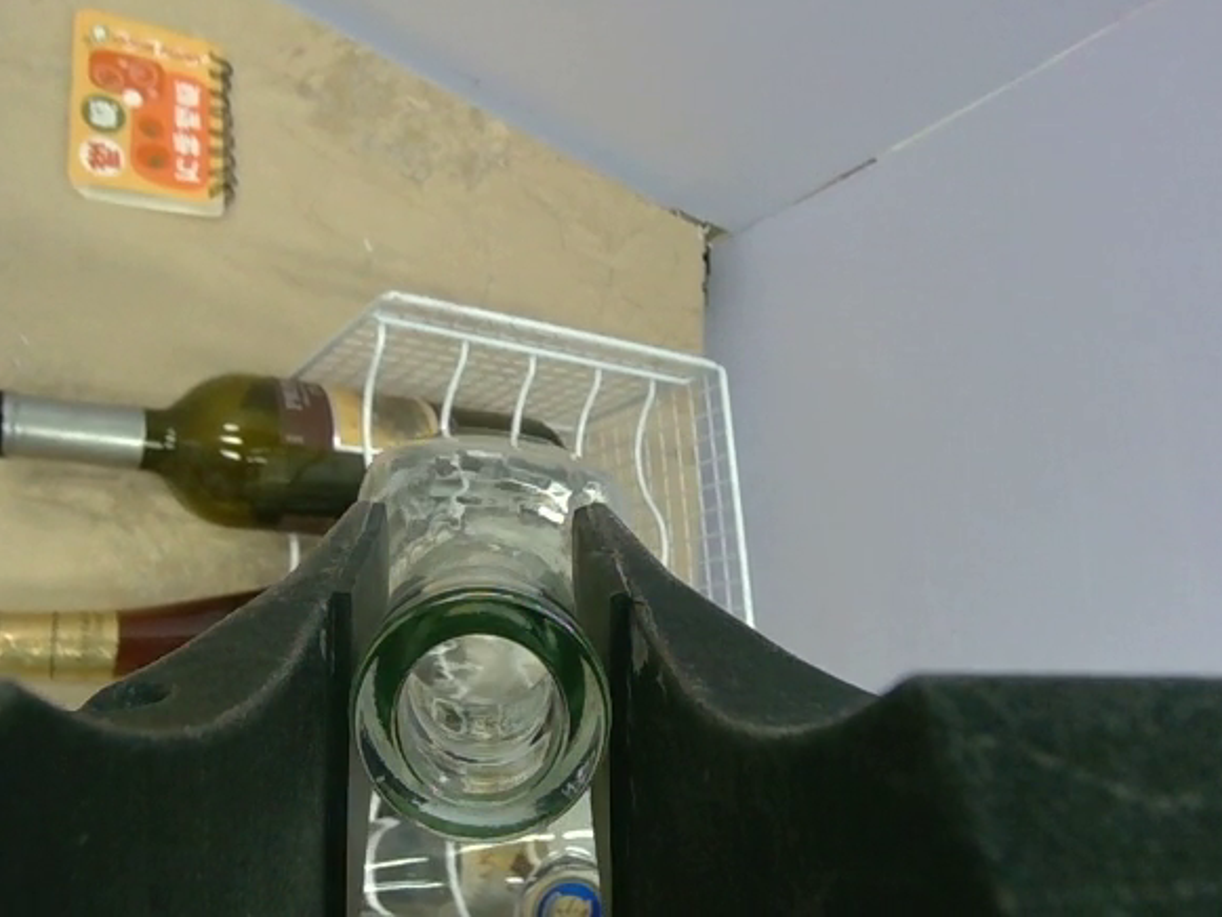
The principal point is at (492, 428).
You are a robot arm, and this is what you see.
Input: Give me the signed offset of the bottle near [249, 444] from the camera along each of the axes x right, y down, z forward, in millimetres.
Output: (-109, 8, 409)
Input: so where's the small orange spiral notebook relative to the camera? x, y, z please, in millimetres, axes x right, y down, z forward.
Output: (-185, -156, 492)
